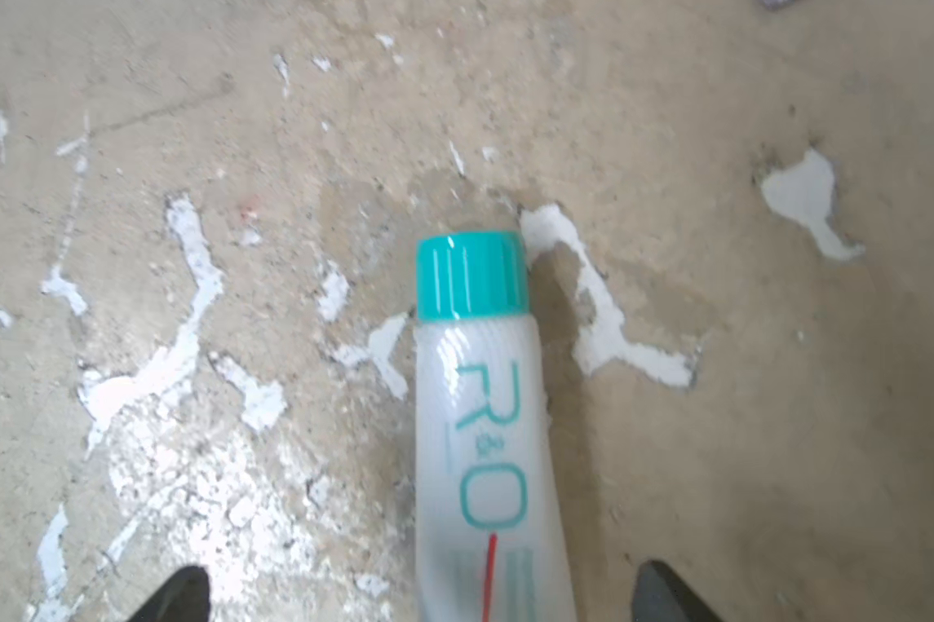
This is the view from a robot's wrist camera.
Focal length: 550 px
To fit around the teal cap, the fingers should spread 26 mm.
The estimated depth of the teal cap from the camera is 128 mm.
